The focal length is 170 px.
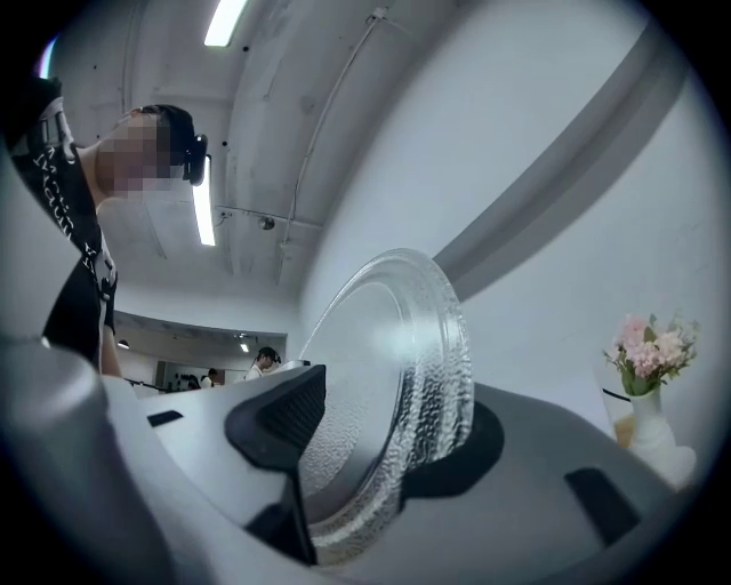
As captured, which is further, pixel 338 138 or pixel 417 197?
pixel 338 138

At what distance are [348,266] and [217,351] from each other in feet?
17.377

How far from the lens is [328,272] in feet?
5.870

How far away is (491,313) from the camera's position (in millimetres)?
552

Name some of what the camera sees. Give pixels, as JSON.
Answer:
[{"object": "plate", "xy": [393, 354]}]

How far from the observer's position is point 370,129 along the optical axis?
1.355 m

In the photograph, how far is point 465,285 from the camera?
0.664m

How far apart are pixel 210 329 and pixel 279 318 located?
124.6 centimetres

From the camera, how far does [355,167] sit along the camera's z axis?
1537 millimetres

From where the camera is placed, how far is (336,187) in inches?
74.37

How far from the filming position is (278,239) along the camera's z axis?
2460mm

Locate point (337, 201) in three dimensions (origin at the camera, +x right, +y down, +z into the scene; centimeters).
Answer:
(-31.4, -101.8, 188.5)

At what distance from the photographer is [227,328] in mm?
2434

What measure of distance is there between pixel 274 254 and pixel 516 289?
121.52 inches

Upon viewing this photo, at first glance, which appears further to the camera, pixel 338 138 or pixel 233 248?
pixel 233 248

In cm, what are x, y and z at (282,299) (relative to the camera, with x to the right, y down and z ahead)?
(-160.1, 22.9, 318.9)

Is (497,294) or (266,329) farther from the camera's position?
(266,329)

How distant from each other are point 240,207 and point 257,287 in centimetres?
161.1
